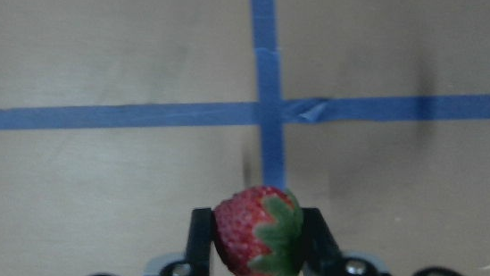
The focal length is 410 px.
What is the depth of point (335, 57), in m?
0.168
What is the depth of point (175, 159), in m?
0.182
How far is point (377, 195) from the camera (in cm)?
17.5
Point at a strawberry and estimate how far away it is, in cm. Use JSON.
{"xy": [260, 221], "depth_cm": 12.9}
